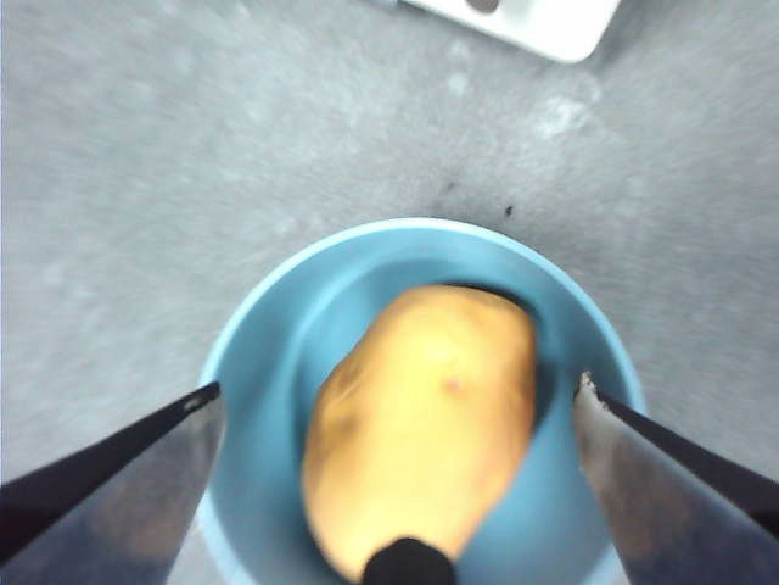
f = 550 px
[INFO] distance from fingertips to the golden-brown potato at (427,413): 1.6 centimetres
